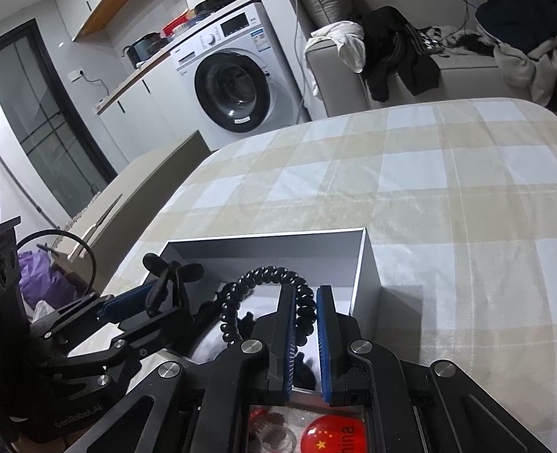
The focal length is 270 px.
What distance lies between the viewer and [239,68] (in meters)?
1.14

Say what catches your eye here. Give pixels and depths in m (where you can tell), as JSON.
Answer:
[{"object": "black spiral hair tie", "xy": [264, 291]}, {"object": "red China badge", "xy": [334, 447], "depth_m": 0.115}, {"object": "open grey box", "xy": [365, 265], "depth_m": 0.144}]

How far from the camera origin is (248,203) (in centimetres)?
35.6

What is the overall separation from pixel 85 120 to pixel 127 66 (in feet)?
2.12

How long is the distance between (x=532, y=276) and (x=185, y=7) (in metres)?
2.32

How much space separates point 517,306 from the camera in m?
0.12

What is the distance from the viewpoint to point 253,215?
33.2 cm

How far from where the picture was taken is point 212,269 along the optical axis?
9.73 inches

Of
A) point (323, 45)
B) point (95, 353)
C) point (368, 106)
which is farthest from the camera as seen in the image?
point (368, 106)

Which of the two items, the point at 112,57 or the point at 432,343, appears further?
the point at 112,57

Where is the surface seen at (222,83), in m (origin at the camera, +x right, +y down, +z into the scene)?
(-0.320, -0.771, 1.309)

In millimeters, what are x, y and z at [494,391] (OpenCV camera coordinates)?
(121, 98, 97)

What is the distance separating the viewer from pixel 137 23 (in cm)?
160.2

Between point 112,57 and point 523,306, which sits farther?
point 112,57

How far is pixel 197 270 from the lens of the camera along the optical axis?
18.3cm

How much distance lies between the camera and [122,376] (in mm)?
104

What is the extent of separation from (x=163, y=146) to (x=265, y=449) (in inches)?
29.53

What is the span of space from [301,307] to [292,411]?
9.1cm
